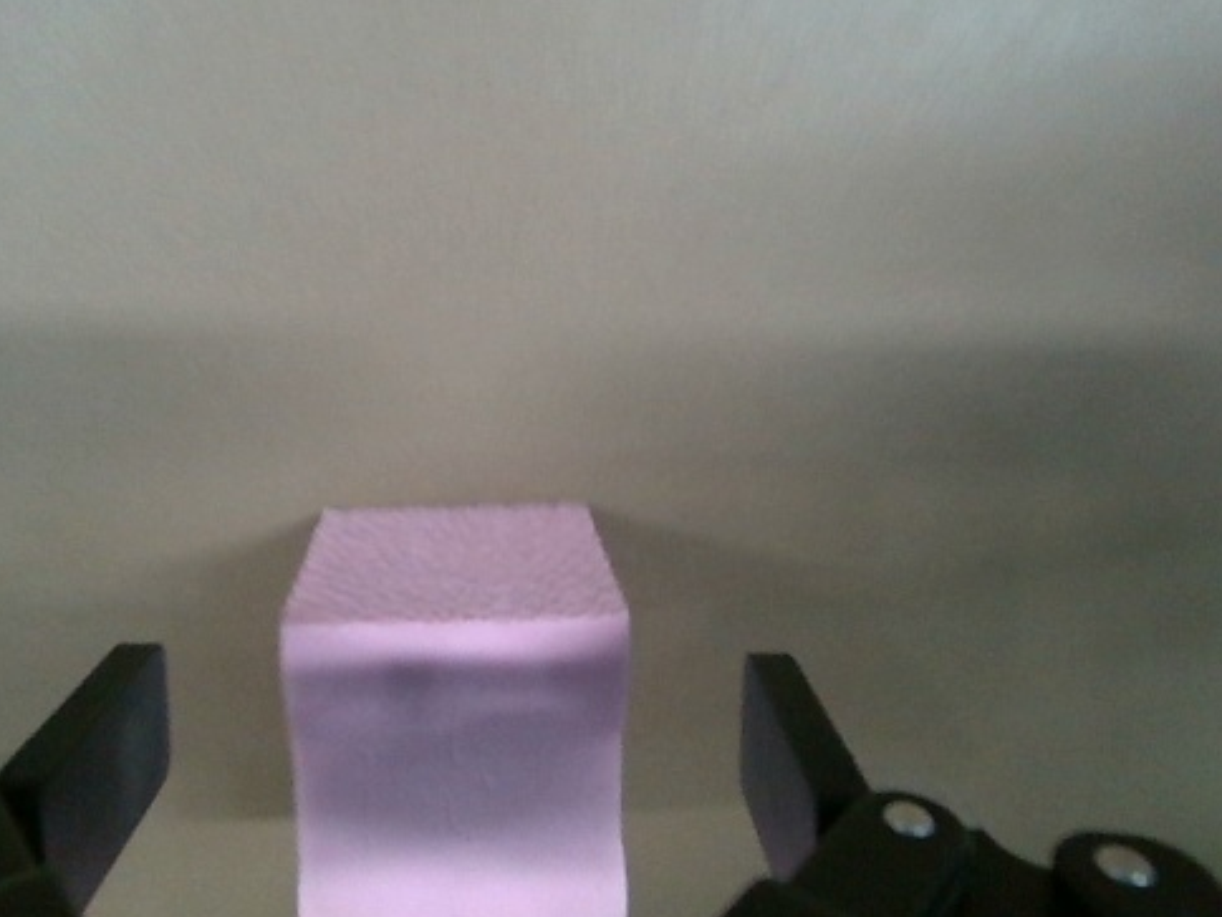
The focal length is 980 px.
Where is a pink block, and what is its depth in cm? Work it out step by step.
Position in the image: (450, 713)
Edges: (289, 716), (624, 716)
Size in the image = 624 − 289 = 335 px
Real size ≈ 5.9 cm
Depth = focal length × real size / size in the image = 980 × 5.9 / 335 = 17.3 cm
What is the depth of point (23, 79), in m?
0.202
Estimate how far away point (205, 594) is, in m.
0.223
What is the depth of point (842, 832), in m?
0.104
